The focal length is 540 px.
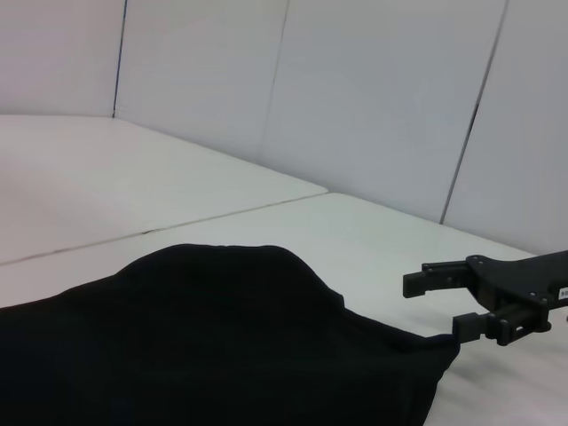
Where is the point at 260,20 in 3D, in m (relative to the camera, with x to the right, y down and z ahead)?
(-0.030, -0.335, 0.935)

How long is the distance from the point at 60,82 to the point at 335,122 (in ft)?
1.73

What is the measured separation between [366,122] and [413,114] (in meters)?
0.08

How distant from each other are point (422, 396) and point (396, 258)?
29.3 centimetres

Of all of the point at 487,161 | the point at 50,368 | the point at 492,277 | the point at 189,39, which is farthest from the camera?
the point at 189,39

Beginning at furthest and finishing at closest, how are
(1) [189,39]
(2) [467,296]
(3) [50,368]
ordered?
(1) [189,39] → (2) [467,296] → (3) [50,368]

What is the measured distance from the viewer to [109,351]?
33.7 cm

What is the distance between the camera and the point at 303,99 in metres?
0.92

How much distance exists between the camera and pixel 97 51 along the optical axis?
41.37 inches

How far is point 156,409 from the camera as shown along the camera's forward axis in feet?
0.97

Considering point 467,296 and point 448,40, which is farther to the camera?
point 448,40

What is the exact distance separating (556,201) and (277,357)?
0.56m

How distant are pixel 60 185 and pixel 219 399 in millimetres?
446

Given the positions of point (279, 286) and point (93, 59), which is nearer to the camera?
point (279, 286)

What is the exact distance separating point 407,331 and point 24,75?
83.6 centimetres

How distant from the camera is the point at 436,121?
2.667ft

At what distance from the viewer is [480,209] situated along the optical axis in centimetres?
80.3

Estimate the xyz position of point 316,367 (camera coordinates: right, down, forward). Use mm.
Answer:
(24, 94, 335)

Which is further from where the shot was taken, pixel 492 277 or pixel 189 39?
pixel 189 39

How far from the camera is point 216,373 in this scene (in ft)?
1.04

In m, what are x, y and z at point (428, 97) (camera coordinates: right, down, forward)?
(0.224, -0.177, 0.813)

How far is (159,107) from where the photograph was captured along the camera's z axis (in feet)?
3.55

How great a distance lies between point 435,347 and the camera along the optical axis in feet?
1.30
